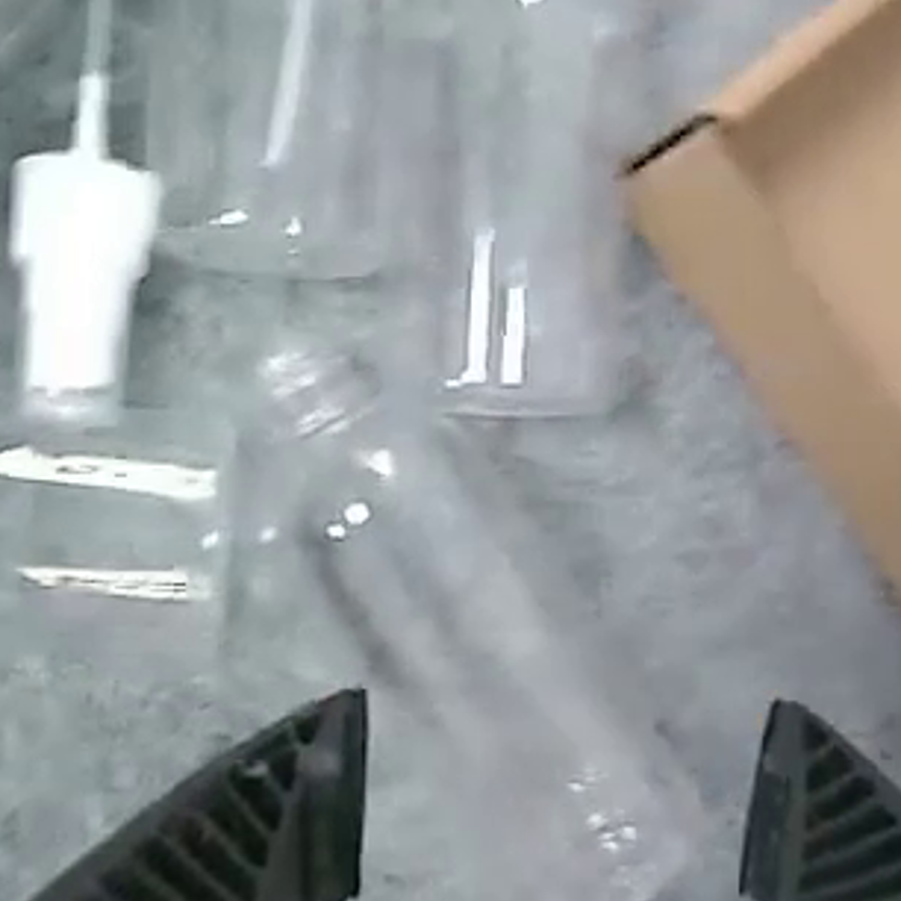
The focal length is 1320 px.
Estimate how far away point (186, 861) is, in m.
0.11
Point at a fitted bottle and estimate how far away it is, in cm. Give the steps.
Pixel: (472, 634)
Edge pixels: (362, 679), (559, 580)
Size in the image = sqrt((559 - 362)**2 + (679 - 580)**2) = 220 px
Real size ~ 4.4 cm
Depth = focal length * real size / size in the image = 1320 * 4.4 / 220 = 26.4 cm
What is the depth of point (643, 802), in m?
0.27
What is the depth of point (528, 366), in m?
0.27
